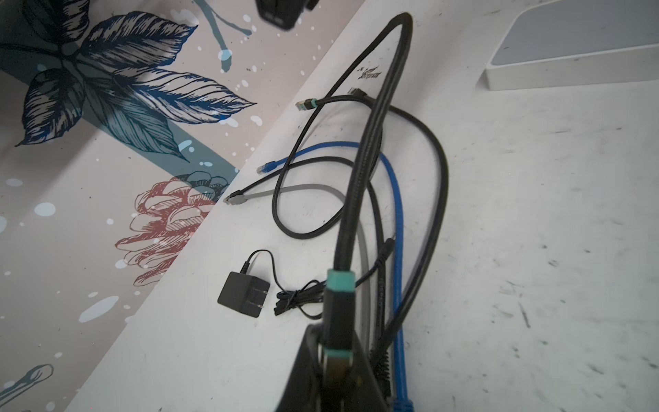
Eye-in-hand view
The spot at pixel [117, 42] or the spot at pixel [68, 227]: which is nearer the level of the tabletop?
the spot at pixel [68, 227]
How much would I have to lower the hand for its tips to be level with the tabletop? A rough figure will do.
85 millimetres
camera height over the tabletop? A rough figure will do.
169 millimetres
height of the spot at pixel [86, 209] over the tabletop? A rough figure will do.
158 millimetres
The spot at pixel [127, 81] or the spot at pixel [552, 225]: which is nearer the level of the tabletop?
the spot at pixel [552, 225]
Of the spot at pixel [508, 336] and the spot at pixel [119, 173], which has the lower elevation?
the spot at pixel [508, 336]
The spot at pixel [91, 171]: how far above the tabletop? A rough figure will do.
186 millimetres
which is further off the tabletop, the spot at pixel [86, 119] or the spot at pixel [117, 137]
the spot at pixel [86, 119]
